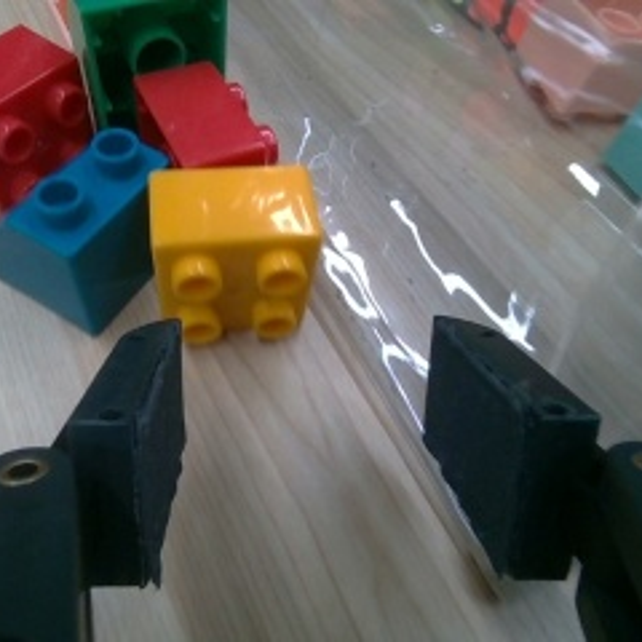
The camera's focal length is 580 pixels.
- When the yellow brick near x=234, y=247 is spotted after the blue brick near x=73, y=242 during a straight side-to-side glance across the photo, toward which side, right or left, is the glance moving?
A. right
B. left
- A
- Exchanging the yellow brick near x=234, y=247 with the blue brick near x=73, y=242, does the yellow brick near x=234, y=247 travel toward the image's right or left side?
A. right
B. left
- B
